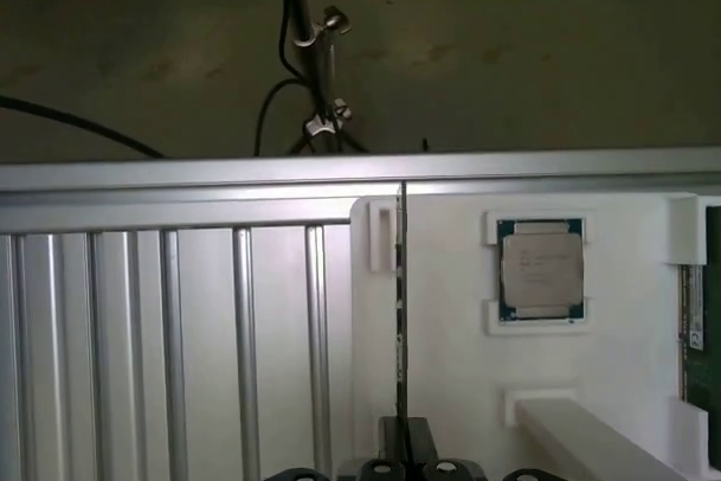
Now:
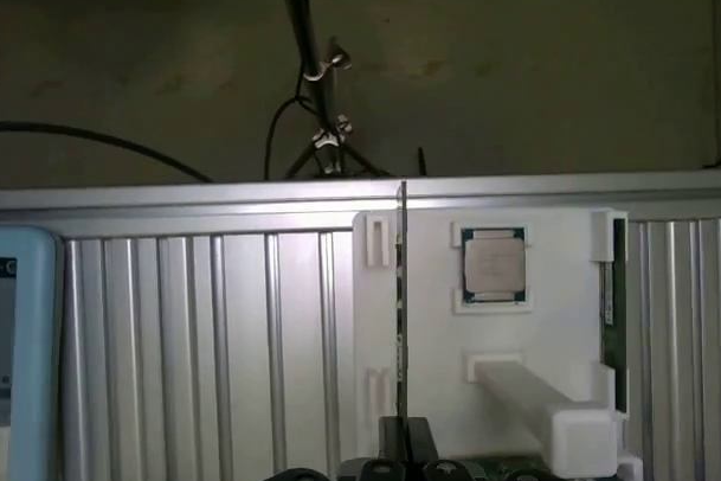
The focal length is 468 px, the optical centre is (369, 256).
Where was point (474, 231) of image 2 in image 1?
[515, 224]
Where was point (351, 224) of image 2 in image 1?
[348, 214]
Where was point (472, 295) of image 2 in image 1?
[513, 310]
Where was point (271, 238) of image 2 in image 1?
[242, 234]
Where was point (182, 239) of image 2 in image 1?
[123, 235]
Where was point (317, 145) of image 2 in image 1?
[312, 132]
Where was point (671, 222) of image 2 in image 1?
out of view
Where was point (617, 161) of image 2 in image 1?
hidden
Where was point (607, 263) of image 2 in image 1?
[695, 267]
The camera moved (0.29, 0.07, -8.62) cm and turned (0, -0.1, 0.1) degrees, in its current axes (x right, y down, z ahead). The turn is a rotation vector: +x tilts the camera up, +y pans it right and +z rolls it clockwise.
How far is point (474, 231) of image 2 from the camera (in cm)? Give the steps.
Same point in image 1: (515, 224)
Lens distortion: small
Corrected for the turn = (515, 224) rotated by (0, 0.1, -0.1) degrees = (516, 224)
Parallax in x = 516 - 474 = 42 px
Pixels from centre = 516 - 369 = 147 px
Depth = (focal length * move right - pixels from centre * move ahead) / parallax = (468 * 0.29 - 147 * (-8.62)) / 42 = (135.72 - (-1267.14)) / 42 = 1402.86 / 42 = 33.4 cm
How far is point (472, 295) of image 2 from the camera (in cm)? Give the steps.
Same point in image 1: (513, 310)
Lens distortion: small
Corrected for the turn = (513, 310) rotated by (0, 0.1, -0.1) degrees = (514, 310)
Parallax in x = 514 - 472 = 42 px
Pixels from centre = 514 - 369 = 145 px
Depth = (focal length * move right - pixels from centre * move ahead) / parallax = (468 * 0.29 - 145 * (-8.62)) / 42 = (135.72 - (-1249.9)) / 42 = 1385.62 / 42 = 33.0 cm
